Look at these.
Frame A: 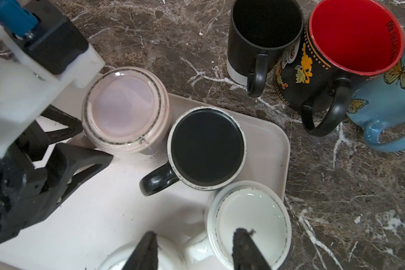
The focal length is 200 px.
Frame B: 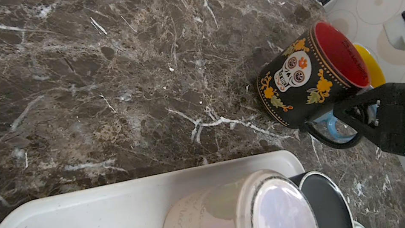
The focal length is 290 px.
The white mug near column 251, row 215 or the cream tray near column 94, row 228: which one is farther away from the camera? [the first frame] Of the white mug near column 251, row 215 and the cream tray near column 94, row 228, the more remote from the camera is the cream tray.
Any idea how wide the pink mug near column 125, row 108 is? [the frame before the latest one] The span of the pink mug near column 125, row 108 from edge to edge is 80 millimetres.
